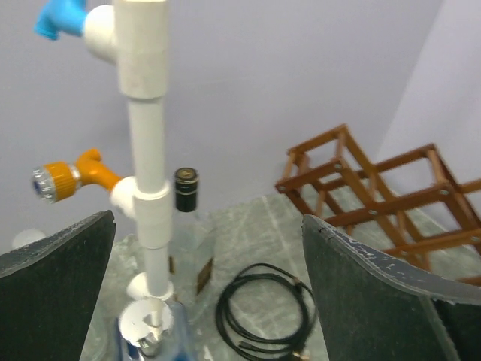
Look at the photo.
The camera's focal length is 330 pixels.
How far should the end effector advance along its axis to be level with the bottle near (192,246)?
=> about 4.7 in
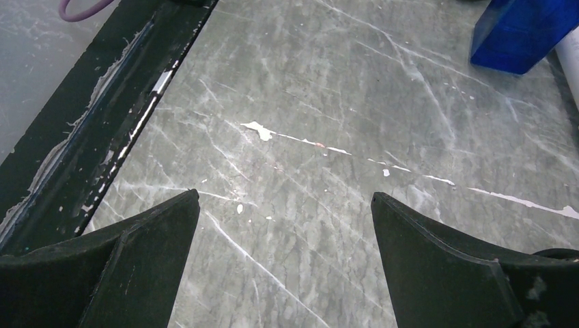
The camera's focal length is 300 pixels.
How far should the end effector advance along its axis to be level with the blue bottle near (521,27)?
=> about 7.4 in
